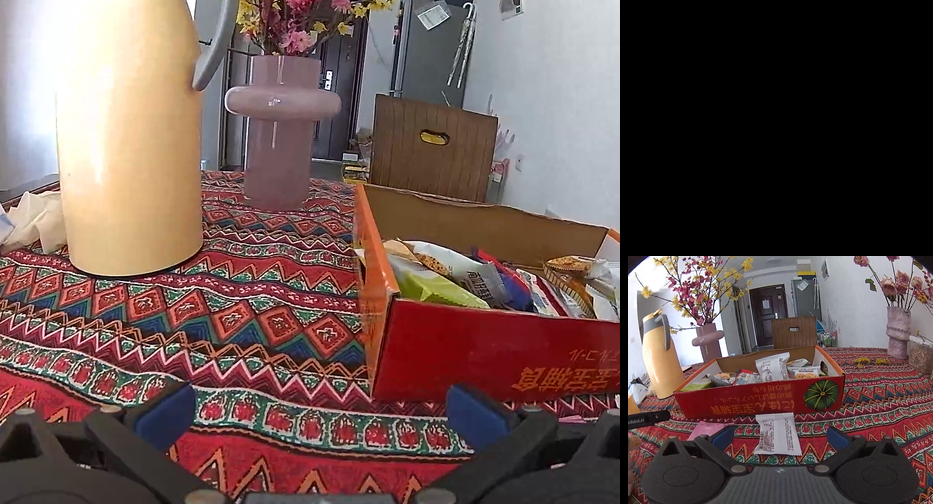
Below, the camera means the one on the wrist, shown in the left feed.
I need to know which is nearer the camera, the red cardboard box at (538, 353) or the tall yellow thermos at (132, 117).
The red cardboard box.

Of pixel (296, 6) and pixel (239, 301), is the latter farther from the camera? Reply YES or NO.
NO.

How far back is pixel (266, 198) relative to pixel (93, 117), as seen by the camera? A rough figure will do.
About 24 cm.

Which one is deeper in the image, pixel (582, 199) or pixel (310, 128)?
Pixel (582, 199).

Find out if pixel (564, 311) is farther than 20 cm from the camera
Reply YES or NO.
YES.

